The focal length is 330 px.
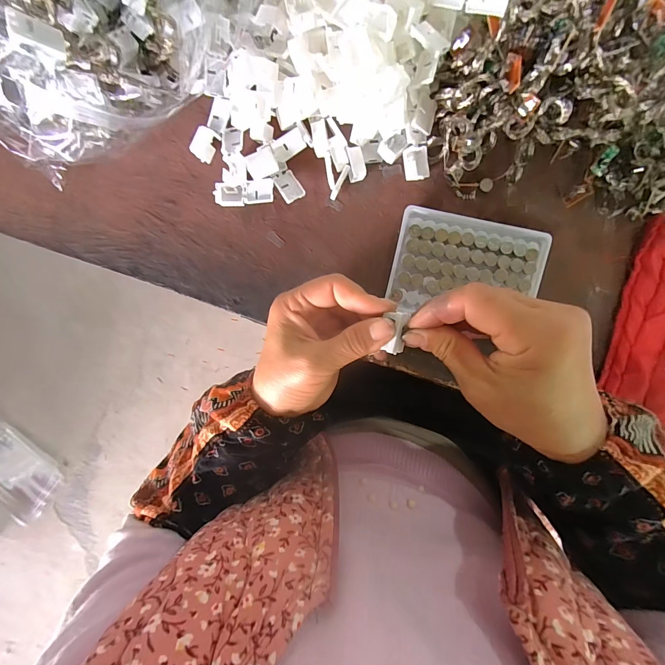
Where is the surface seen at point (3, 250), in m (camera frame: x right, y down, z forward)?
(-1.037, -0.257, 1.042)

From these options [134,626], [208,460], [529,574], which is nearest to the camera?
[134,626]

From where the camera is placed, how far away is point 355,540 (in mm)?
222

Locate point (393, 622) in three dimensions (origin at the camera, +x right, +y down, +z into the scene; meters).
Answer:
(0.033, 0.155, 0.177)

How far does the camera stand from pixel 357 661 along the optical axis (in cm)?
15.6

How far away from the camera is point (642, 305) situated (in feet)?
0.97

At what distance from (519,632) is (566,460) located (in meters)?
0.09

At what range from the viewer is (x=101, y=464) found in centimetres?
113.1

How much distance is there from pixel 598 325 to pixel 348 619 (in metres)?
0.31

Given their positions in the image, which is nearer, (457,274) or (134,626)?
(134,626)

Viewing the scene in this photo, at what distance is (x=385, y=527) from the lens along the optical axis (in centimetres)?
24.0

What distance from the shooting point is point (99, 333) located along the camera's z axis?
3.652 feet

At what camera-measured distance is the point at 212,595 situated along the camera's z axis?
0.581 feet

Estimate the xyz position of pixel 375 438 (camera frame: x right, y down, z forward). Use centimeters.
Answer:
(4.8, 11.9, 37.2)

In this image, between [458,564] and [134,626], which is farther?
[458,564]

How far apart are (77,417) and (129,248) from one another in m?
1.14

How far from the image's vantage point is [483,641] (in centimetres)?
18.0

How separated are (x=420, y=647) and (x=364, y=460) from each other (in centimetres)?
17.8

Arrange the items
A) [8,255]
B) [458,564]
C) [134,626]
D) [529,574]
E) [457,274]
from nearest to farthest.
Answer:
[134,626]
[529,574]
[458,564]
[457,274]
[8,255]

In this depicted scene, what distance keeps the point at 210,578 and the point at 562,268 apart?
35.9 cm

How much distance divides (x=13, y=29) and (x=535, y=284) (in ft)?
1.33

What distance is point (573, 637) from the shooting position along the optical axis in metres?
0.16

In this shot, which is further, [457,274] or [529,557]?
[457,274]
